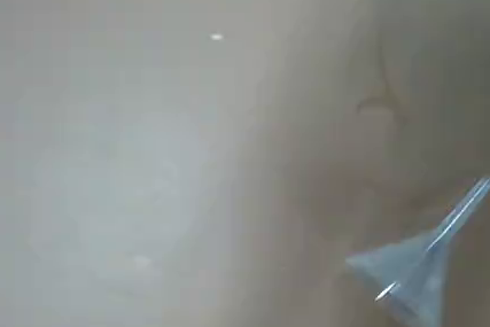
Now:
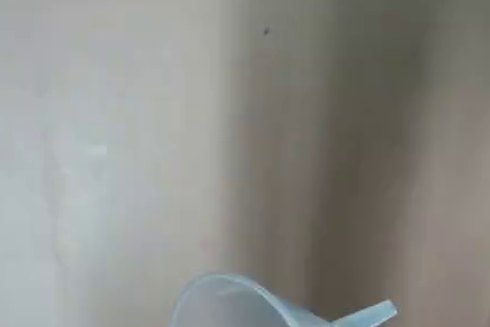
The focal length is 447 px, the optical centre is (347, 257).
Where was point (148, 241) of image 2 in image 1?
out of view
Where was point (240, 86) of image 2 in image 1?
out of view
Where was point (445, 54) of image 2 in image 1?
out of view
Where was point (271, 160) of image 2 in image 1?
out of view
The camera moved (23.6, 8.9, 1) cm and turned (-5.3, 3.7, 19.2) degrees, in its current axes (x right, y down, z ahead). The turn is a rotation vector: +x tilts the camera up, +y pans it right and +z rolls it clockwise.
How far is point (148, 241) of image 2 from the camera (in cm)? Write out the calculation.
Same point in image 1: out of view, so can't triangulate
Depth ~ 42.7 cm
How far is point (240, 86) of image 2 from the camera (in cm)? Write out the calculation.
Same point in image 1: out of view, so can't triangulate
Depth ~ 40.1 cm
